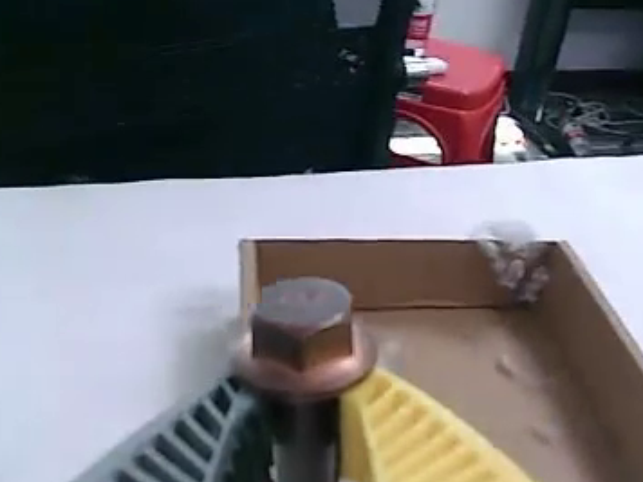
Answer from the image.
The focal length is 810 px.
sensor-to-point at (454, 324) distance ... 0.406 meters
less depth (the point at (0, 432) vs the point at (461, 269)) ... the point at (0, 432)
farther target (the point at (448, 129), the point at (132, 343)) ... the point at (448, 129)
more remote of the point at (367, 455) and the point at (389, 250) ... the point at (389, 250)
